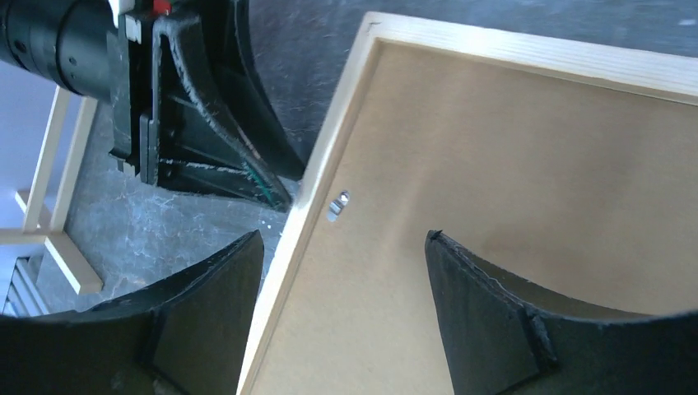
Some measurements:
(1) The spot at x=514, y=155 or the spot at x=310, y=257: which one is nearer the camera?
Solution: the spot at x=514, y=155
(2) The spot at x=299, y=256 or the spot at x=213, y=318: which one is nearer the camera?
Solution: the spot at x=213, y=318
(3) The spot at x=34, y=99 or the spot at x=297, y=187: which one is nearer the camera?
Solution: the spot at x=297, y=187
